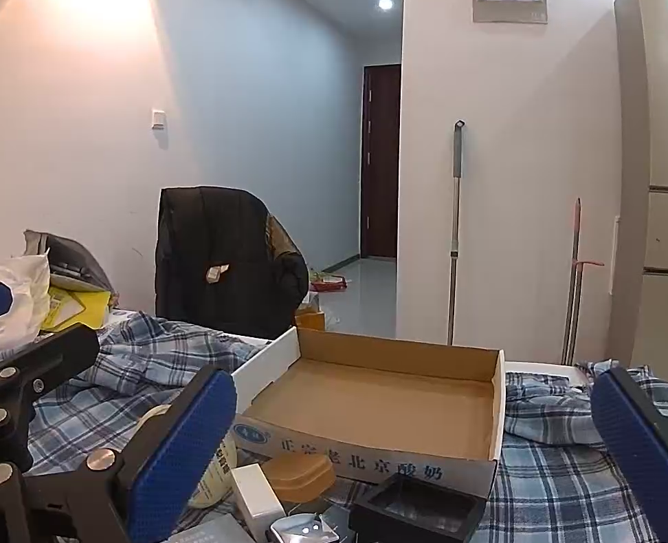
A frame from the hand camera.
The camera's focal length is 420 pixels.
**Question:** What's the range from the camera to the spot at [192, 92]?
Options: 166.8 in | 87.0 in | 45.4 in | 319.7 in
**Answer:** 87.0 in

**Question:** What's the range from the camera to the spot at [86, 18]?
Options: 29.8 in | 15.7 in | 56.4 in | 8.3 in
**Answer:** 56.4 in

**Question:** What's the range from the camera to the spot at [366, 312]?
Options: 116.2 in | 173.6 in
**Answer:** 116.2 in

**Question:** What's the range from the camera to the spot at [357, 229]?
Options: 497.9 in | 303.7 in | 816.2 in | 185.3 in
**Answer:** 185.3 in

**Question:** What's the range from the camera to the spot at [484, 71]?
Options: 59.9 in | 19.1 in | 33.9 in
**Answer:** 59.9 in

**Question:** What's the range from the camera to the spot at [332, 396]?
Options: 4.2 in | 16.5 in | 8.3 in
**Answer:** 16.5 in

